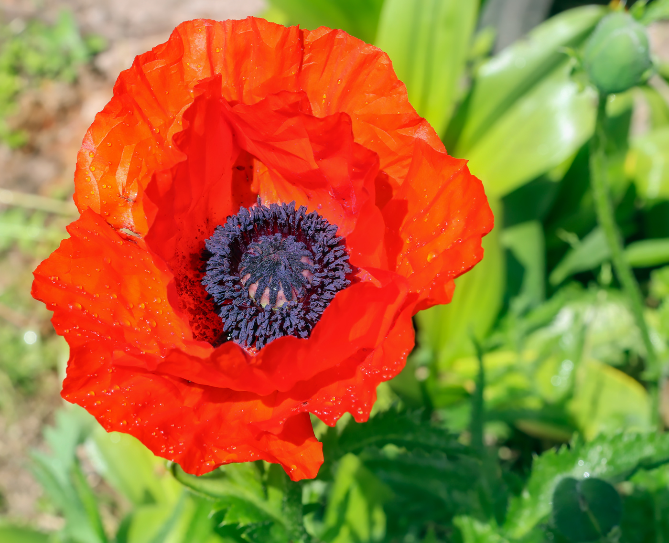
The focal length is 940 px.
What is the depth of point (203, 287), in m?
0.297
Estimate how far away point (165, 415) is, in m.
0.242
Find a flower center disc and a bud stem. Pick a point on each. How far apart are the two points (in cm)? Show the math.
Flower center disc: at (274, 272), depth ~ 29.3 cm
Bud stem: at (614, 232), depth ~ 31.8 cm
Offset in the image plane ~ 11.4 cm
Depth offset = 31.8 - 29.3 = 2.5 cm
Total distance = sqrt(offset in the image plane**2 + depth offset**2) = sqrt(11.4**2 + 2.5**2) = 11.7 cm
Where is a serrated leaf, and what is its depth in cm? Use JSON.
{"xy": [393, 434], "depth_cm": 27.3}
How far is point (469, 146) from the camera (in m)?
0.461
